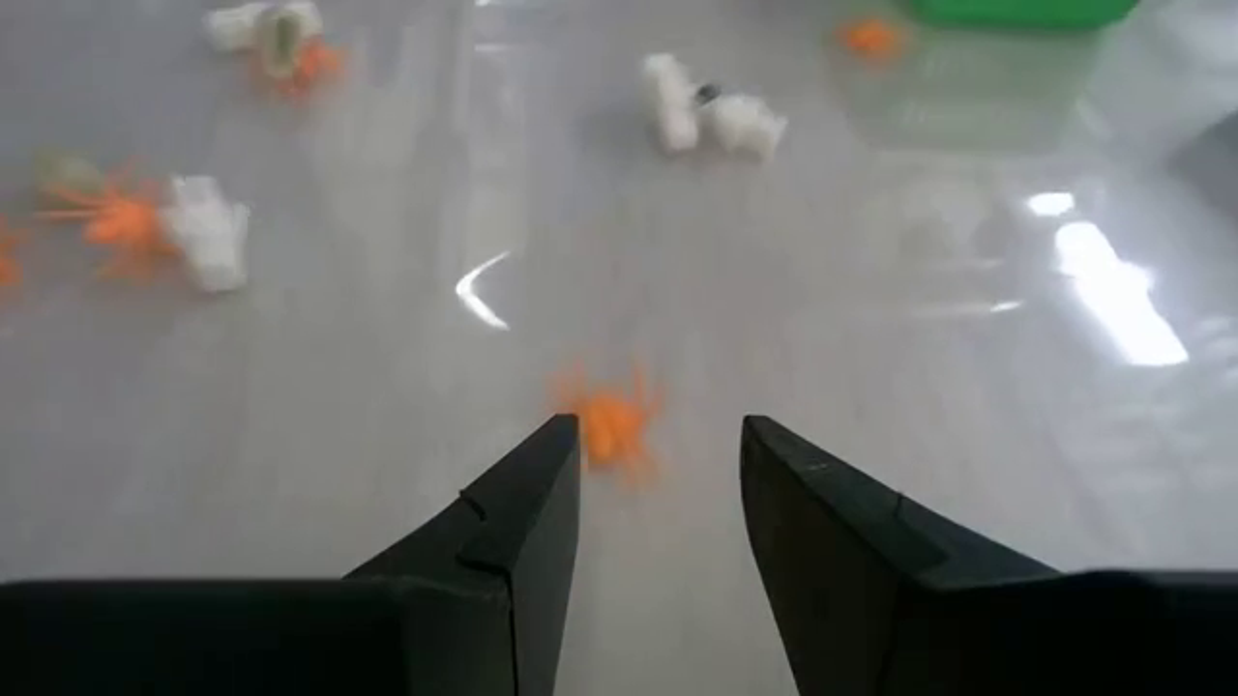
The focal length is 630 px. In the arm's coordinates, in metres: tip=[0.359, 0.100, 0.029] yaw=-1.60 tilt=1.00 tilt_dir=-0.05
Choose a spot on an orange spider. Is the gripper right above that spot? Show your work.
Orange spider: pixel (614, 426)
Spot straight below the gripper: (658, 524)
Error right in the image ≈ -0.010 m
Error up in the image ≈ 0.024 m
Image right, in the arm's axes = (cos(yaw), sin(yaw)) = (cos(-1.60), sin(-1.60)) = (-0.029, -1.000)
Image up, in the arm's axes = (-sin(yaw), cos(yaw)) = (1.000, -0.029)
Move = error right × image right + error up × image up = -0.010 × (-0.029, -1.000) + 0.024 × (1.000, -0.029) = (0.024, 0.009) m
Target = tip + move = (0.359, 0.100) + (0.024, 0.009) = (0.383, 0.109) m
Length of the move = √(0.024² + 0.009²) = 0.026 m
Lined up (within 0.02 m)? 0.026 ≥ 0.02, so no
